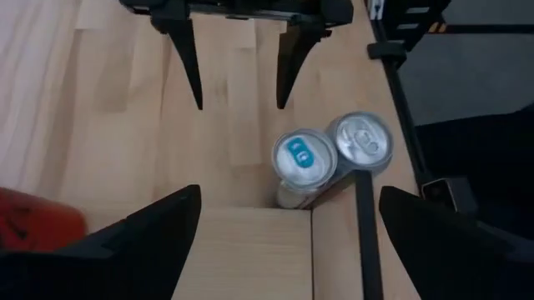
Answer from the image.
<question>How far must the jaws travel forward to reach the level of the pink grapefruit can at (362, 142)?
A. 13.0 cm
B. 23.4 cm</question>
<answer>A</answer>
<question>Is the gripper pointing at the slim blue-and-silver can at (304, 158) tightly enough, meaning within 4 cm?
A. Yes
B. No</question>
<answer>A</answer>
<question>Compute the lateral displacement of the pink grapefruit can at (362, 142) from the center of the fingertips.
A. left: 7.1 cm
B. right: 7.1 cm</question>
<answer>B</answer>
